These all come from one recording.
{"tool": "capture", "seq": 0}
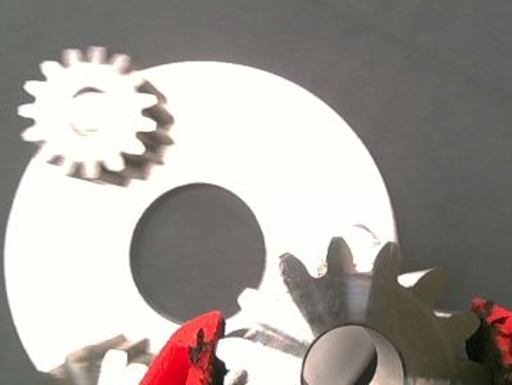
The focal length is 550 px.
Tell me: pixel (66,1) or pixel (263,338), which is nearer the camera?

pixel (263,338)

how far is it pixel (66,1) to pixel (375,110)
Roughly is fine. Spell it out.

five inches

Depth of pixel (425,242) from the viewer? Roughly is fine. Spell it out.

eight inches

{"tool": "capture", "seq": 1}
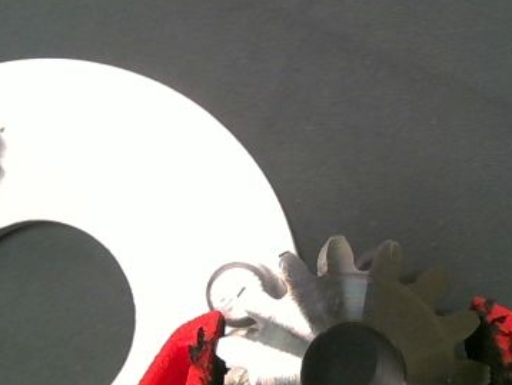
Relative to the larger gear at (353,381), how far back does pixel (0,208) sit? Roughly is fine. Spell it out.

three inches

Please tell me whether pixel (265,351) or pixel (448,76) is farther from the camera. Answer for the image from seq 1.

pixel (448,76)

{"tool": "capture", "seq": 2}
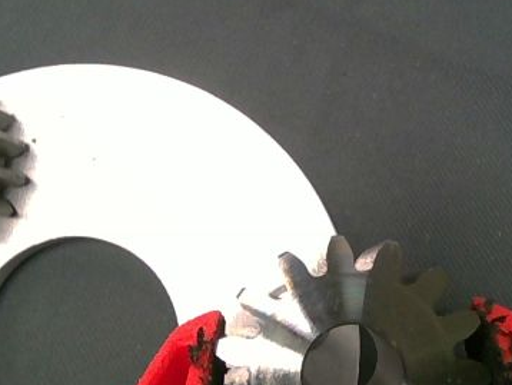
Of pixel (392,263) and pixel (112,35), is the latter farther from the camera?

yes

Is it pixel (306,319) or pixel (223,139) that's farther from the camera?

pixel (223,139)

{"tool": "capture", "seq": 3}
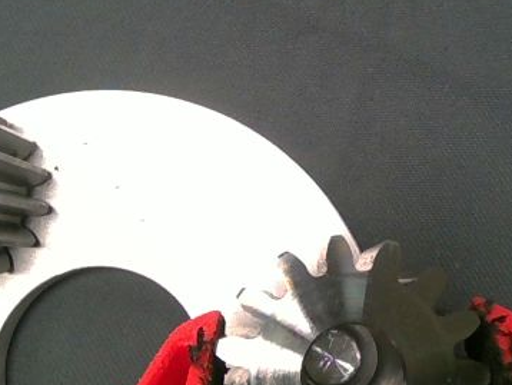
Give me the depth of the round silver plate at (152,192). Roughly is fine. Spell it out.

five inches

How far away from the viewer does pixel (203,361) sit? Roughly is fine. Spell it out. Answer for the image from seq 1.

three inches

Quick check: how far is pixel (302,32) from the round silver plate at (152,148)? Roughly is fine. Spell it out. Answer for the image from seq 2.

two inches

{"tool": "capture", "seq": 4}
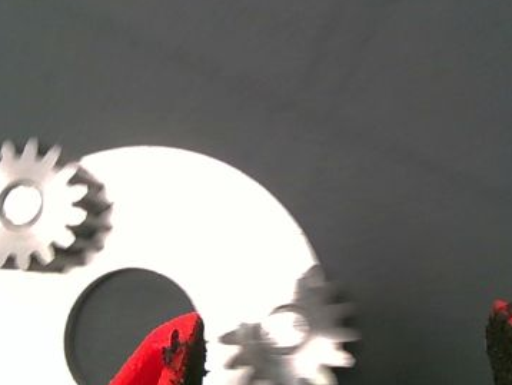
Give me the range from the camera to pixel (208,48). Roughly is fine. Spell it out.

nine inches

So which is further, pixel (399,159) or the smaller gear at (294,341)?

pixel (399,159)

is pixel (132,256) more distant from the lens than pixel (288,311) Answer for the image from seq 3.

yes

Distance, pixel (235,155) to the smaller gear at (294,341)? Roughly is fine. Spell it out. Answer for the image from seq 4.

three inches

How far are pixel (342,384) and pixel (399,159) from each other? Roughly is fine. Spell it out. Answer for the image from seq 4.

three inches

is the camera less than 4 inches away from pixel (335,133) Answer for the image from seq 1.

no

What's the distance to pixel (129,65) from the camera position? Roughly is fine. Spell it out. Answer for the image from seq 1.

six inches

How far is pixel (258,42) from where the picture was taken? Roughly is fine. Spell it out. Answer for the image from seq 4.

nine inches

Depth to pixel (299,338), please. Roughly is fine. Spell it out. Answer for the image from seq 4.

seven inches

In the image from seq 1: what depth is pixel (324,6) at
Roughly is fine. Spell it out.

six inches

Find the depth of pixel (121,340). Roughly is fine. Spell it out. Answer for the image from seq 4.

eight inches

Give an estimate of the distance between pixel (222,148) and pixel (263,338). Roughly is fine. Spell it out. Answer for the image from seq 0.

five inches

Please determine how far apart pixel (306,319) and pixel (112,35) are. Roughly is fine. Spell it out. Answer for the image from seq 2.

four inches

